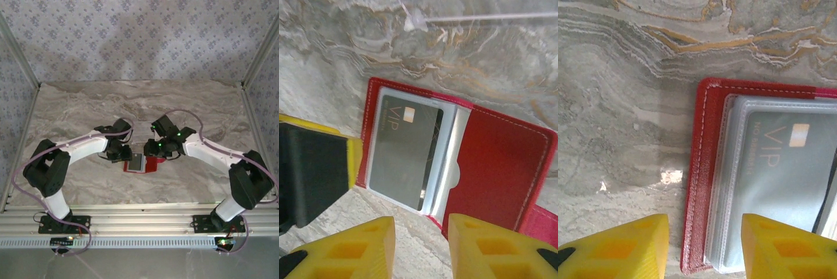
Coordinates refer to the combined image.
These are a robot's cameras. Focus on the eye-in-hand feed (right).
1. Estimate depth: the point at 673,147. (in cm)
Around 10.6 cm
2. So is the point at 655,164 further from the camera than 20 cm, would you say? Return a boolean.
False
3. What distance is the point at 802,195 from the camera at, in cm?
Around 11.4 cm
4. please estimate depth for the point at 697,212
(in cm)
Around 11.5 cm
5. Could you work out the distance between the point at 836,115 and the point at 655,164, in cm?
Around 8.8 cm
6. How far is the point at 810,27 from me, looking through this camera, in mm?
Around 100 mm
